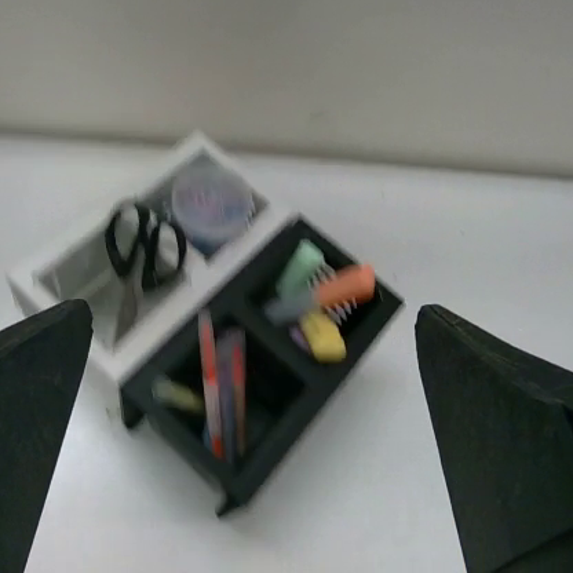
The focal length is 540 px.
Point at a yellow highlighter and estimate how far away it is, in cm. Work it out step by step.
Location: (323, 335)
Edge pixels: (311, 311), (334, 361)
Apparent size = sqrt((334 - 311)**2 + (361 - 311)**2) = 55 px
True size ~ 4.0 cm
Distance = focal length * true size / apparent size = 540 * 4.0 / 55 = 39.3 cm
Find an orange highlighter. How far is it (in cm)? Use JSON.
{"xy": [353, 283], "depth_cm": 38.2}
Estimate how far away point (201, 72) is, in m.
0.510
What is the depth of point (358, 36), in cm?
48.6
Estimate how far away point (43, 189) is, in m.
0.551
